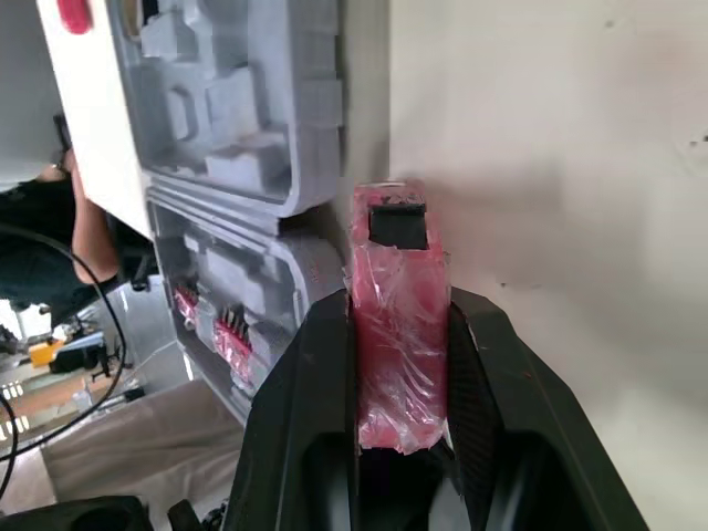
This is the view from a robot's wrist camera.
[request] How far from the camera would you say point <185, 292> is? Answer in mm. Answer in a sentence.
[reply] Point <185, 292> sits about 297 mm away.
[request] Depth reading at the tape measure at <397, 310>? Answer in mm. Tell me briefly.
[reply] About 79 mm.
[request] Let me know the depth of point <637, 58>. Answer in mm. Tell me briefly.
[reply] Close to 69 mm.
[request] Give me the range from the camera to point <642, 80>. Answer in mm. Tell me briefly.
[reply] 70 mm or so.
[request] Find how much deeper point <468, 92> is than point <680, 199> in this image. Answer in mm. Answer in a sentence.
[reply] Point <468, 92> sits 26 mm further back.
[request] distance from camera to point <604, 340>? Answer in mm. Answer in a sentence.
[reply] It's 84 mm away.
